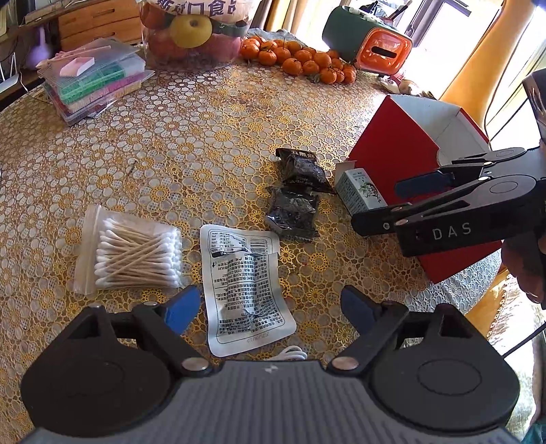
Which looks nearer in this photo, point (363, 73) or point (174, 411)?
point (174, 411)

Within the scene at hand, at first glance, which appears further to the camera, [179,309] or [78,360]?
[179,309]

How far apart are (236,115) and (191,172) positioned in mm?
117

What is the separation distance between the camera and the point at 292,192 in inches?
9.53

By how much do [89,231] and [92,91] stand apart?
0.210 meters

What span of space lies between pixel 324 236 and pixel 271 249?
0.207ft

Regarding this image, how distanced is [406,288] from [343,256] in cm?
8.7

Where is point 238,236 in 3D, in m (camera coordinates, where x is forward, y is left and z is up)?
(0.229, 0.029, -0.009)

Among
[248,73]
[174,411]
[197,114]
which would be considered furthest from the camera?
[248,73]

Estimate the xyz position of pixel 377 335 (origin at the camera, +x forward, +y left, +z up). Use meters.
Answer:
(0.070, -0.034, -0.034)

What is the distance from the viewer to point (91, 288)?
168 mm

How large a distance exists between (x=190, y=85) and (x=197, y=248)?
0.267 metres

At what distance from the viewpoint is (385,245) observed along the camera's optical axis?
272mm

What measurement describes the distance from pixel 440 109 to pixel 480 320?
636 millimetres

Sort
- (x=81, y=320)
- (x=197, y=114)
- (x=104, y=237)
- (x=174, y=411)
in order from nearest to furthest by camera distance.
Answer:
1. (x=174, y=411)
2. (x=81, y=320)
3. (x=104, y=237)
4. (x=197, y=114)

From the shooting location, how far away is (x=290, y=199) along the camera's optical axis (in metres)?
0.236

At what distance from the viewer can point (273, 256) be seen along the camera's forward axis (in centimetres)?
20.9

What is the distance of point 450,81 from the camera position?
2.006 ft

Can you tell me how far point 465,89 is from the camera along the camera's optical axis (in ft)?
1.856

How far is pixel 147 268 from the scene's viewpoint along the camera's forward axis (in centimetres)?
18.1

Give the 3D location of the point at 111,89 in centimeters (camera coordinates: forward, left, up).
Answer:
(26.7, 22.2, 19.1)

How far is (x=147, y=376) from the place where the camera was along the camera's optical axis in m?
0.050
